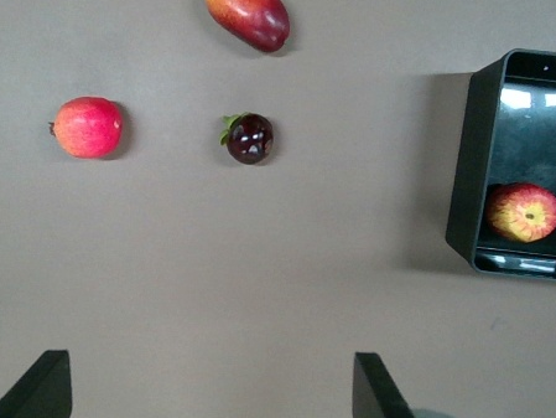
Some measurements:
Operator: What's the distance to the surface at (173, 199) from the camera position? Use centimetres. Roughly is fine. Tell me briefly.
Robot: Close to 62 cm.
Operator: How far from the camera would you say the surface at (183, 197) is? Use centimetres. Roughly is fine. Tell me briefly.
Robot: Depth: 62 cm.
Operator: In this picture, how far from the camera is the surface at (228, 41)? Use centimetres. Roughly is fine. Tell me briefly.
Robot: 60 cm from the camera.
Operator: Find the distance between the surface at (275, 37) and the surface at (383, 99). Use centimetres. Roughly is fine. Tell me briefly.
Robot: Roughly 16 cm.
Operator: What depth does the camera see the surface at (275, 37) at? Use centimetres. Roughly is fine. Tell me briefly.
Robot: About 55 cm.
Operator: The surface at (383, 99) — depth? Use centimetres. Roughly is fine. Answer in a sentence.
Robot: It's about 62 cm away.
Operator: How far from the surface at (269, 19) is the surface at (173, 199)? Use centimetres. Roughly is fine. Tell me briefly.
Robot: Just about 25 cm.
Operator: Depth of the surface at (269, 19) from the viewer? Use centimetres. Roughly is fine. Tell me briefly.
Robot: Roughly 54 cm.
